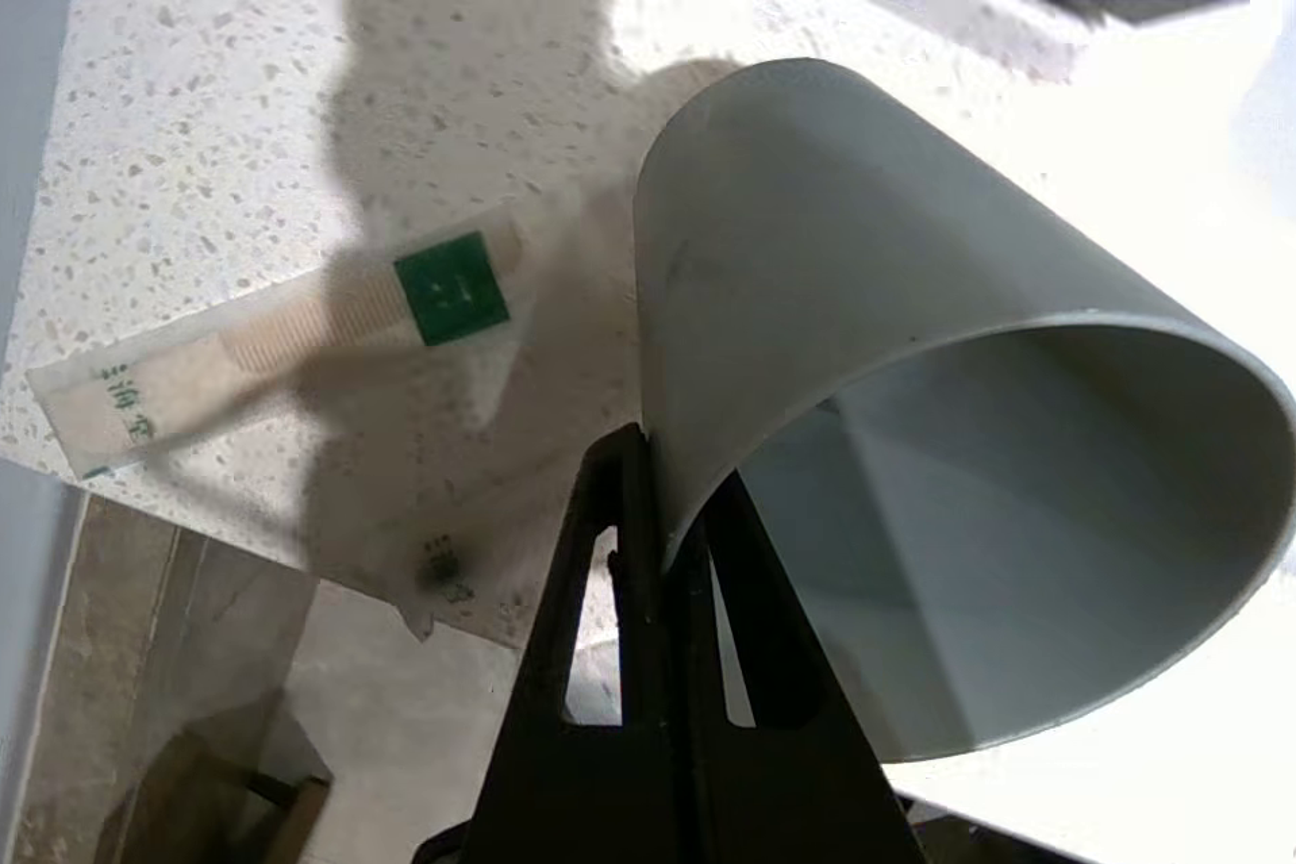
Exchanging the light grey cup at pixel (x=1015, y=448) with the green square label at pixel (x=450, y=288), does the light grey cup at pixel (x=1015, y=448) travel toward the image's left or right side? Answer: left
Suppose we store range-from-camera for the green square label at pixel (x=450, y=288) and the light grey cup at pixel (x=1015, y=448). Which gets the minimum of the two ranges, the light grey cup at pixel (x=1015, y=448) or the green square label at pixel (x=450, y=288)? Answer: the light grey cup
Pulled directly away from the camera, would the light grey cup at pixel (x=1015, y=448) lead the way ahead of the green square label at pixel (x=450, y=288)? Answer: no
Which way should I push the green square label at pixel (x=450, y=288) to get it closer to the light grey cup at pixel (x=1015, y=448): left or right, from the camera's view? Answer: right
